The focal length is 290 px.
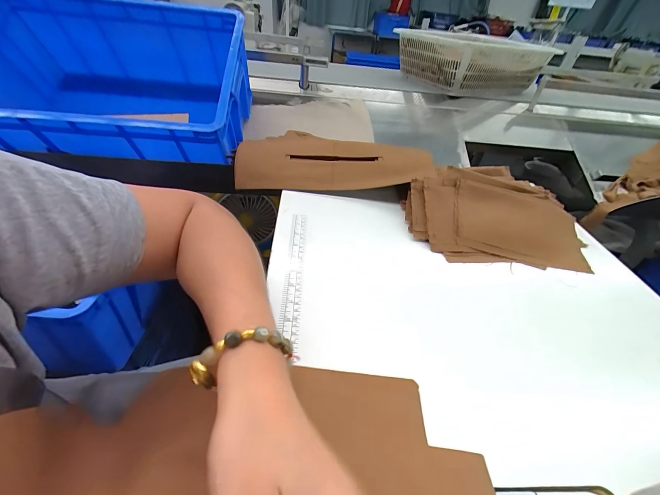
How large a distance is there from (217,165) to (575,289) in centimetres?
63.8

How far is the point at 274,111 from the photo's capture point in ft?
2.464

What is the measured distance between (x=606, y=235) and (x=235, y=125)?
4.222ft

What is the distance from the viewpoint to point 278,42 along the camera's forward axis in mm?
1090

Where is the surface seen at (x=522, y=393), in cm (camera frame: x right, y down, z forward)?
(29.1, 22.0, 44.5)

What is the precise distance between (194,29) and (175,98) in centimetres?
18.6

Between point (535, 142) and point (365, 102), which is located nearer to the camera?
point (365, 102)

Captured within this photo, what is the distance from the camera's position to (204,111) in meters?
0.740

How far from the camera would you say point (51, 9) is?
1.973 feet

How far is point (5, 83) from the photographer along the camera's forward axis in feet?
1.994

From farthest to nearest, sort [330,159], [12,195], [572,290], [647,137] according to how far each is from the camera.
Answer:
[647,137] → [330,159] → [572,290] → [12,195]

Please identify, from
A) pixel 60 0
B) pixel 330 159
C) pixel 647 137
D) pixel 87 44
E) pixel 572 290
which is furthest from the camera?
pixel 647 137

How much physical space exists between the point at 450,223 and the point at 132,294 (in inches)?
24.30

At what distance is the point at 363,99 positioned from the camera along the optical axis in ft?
2.772

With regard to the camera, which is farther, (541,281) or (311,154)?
(311,154)

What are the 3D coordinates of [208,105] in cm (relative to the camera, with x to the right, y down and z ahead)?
(-31.0, -36.4, 74.0)

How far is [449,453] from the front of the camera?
0.778ft

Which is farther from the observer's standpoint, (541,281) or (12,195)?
(541,281)

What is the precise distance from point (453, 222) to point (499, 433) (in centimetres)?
32.7

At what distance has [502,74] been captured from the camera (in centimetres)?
88.1

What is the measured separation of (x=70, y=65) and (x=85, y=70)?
28mm

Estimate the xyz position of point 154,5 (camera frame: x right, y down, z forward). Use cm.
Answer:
(-36.0, -49.7, 59.3)

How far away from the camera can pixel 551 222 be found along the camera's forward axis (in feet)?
1.456
